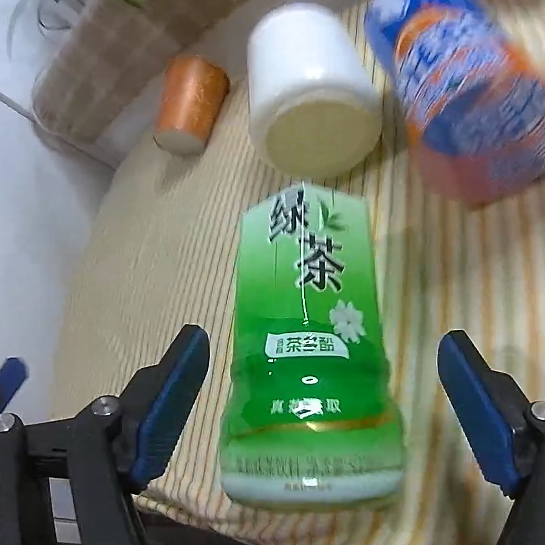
1. If the true camera distance of the blue-and-orange Fanta cup at (477, 95) were mistakenly recorded as the distance of the white cup at (312, 95), would the recorded value for the white cup at (312, 95) be too low or too high?
too low
2. With x increasing toward the image's left edge, which of the green tea cup at (309, 344) or the blue-and-orange Fanta cup at (477, 95) has the larger x?
the green tea cup
3. Would the blue-and-orange Fanta cup at (477, 95) need a longer hook than the white cup at (312, 95) to pull it in to the camera?
no
4. Imagine arms parked at each side of the frame. Which arm, left or right, would need to stretch more to reach the blue-and-orange Fanta cup at (477, 95)?
left
